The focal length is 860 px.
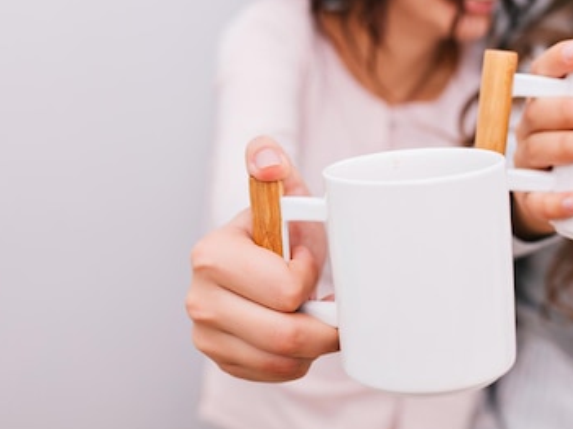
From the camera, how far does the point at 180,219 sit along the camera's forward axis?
1191 mm

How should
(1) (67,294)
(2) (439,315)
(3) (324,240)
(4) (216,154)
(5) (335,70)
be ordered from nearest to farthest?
(2) (439,315), (3) (324,240), (4) (216,154), (5) (335,70), (1) (67,294)

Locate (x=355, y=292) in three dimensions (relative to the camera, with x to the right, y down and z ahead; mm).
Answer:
(34, 39, 433)

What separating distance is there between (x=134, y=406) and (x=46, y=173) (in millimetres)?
356

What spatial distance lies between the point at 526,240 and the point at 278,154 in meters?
0.35

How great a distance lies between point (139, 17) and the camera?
1104mm

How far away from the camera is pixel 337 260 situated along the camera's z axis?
44cm

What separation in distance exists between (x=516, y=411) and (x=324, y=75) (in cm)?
47

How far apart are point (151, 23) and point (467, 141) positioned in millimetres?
439

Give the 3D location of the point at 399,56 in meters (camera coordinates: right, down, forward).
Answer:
(0.14, -0.19, 1.03)

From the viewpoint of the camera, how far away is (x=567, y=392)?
1.04 metres

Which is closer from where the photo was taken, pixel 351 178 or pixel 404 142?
pixel 351 178

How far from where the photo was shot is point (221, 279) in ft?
1.70

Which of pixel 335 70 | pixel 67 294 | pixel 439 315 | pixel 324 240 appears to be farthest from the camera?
pixel 67 294

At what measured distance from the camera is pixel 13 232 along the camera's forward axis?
1.14 metres

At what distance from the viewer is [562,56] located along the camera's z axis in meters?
0.53

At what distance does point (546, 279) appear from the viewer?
101 centimetres

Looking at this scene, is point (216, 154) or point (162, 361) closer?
point (216, 154)

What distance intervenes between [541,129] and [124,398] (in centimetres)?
84

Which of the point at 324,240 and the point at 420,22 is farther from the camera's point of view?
the point at 420,22

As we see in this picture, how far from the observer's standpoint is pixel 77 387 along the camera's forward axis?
3.99ft

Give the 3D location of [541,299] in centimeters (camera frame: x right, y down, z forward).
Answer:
(31, 10, 104)

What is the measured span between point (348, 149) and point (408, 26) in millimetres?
167
